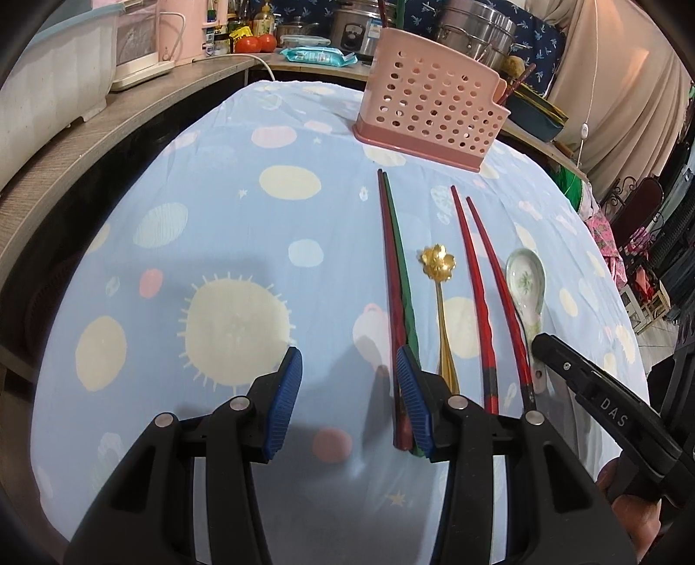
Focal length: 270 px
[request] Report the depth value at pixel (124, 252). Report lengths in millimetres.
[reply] approx. 142 millimetres
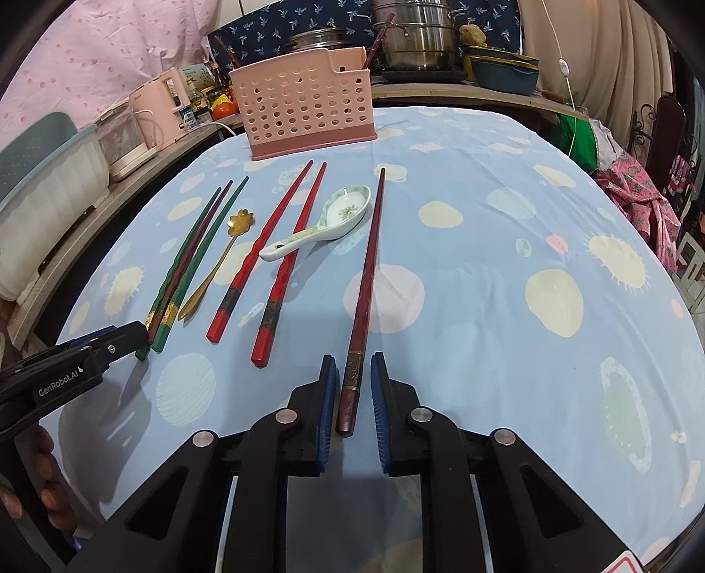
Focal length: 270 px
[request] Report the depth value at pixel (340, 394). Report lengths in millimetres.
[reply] approx. 120 millimetres
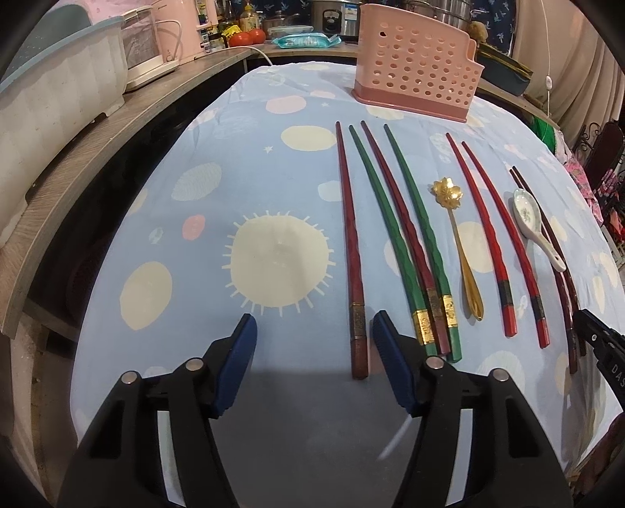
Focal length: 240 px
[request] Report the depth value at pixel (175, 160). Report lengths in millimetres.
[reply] approx. 206 millimetres
